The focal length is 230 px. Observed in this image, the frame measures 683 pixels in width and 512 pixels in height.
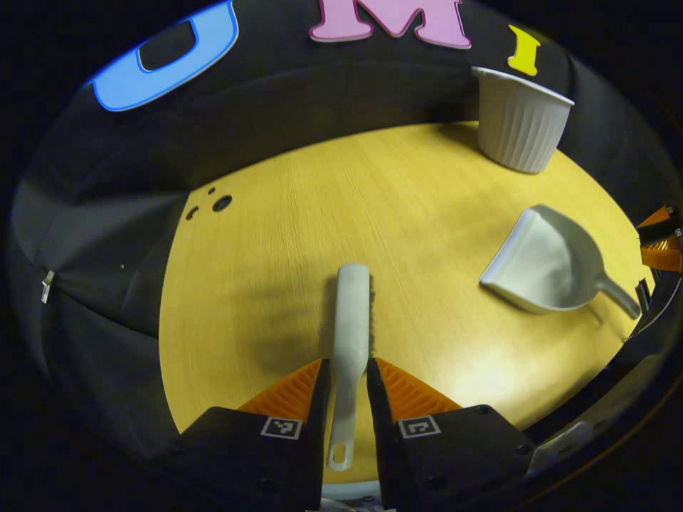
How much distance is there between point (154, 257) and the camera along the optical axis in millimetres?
438

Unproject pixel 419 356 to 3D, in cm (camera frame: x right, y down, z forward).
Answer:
(8.6, 12.6, 21.9)

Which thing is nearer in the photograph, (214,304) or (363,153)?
(214,304)

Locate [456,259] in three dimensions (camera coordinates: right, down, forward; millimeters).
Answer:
(151, 5, 271)

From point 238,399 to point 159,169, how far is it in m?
0.56

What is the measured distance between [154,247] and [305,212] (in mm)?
431

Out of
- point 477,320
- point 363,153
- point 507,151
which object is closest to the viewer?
point 477,320

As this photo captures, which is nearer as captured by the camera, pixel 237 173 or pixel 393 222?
pixel 393 222

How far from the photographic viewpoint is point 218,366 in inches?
9.87

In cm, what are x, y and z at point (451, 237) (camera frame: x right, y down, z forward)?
(15.2, -2.9, 28.9)

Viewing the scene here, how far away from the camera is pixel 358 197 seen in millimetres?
362

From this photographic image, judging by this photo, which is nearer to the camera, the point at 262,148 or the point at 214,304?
the point at 214,304

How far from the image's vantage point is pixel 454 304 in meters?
0.24

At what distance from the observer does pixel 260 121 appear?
1.221 ft

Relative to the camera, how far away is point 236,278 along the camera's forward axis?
0.33 meters

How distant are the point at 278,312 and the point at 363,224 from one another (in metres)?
0.19

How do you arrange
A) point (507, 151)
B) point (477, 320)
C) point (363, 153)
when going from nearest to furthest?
point (477, 320), point (507, 151), point (363, 153)

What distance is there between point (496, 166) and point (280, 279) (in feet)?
1.51

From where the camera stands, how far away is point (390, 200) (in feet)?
1.13

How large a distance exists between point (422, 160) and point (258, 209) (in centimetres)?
32.8

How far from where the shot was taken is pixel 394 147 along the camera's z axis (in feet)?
1.37

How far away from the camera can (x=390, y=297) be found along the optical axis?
26.4 centimetres

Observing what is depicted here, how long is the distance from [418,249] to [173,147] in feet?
1.76
